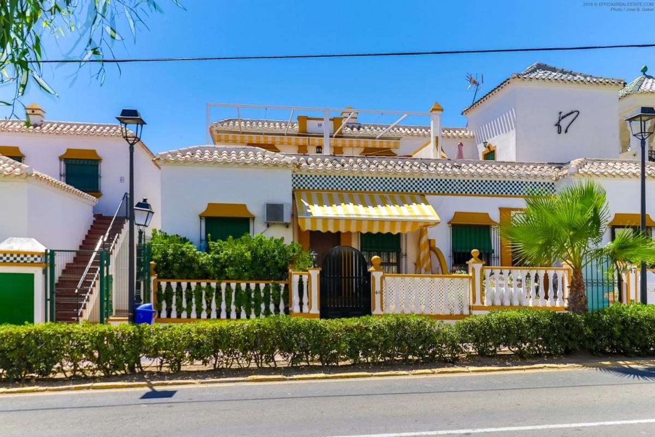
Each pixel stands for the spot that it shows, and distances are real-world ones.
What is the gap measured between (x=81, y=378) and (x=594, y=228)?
10.6m

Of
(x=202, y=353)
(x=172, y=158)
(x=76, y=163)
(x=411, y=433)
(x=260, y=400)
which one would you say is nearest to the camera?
(x=411, y=433)

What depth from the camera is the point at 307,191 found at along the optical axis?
15.7m

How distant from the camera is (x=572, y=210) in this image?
1059 centimetres

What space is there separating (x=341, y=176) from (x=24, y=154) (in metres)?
14.2

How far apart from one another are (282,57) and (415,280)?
6.51m

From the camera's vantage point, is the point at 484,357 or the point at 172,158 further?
the point at 172,158

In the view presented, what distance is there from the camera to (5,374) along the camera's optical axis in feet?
28.9

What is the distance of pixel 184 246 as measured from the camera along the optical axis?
43.1 ft

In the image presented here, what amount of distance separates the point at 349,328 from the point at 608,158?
54.0 feet

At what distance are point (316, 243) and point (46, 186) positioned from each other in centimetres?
844

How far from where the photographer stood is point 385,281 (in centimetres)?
1311

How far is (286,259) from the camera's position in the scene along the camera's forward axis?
522 inches

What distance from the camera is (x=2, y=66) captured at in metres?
5.04

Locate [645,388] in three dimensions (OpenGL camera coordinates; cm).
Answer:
(528, -281, -829)

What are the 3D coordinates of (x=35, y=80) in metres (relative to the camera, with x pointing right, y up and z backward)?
(-2.88, 1.37, -4.93)

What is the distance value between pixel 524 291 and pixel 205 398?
901 cm

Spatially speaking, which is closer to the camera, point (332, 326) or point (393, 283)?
point (332, 326)

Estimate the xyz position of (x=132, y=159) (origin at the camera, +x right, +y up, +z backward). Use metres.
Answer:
(-3.81, 1.16, -9.74)

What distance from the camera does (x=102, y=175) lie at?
21.4 m

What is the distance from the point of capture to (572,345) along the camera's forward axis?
1054cm

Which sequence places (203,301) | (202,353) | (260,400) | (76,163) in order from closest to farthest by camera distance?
(260,400) < (202,353) < (203,301) < (76,163)

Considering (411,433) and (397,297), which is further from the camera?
(397,297)
